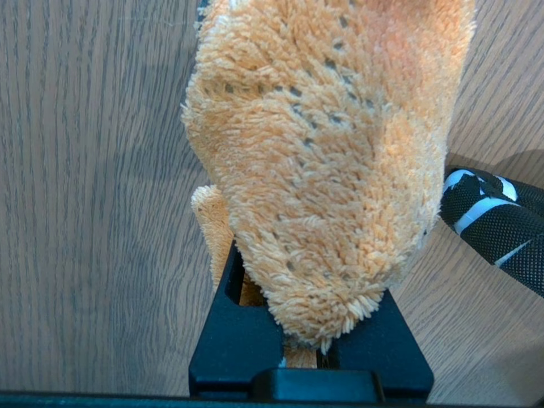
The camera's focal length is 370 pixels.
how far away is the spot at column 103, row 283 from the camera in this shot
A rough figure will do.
About 13 inches from the camera.

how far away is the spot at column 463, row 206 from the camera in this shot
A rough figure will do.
About 9 inches from the camera.

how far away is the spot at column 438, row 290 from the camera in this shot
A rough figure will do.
About 13 inches from the camera.

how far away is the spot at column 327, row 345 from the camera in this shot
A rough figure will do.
About 3 inches from the camera.

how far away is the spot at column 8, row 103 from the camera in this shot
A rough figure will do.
About 9 inches from the camera.

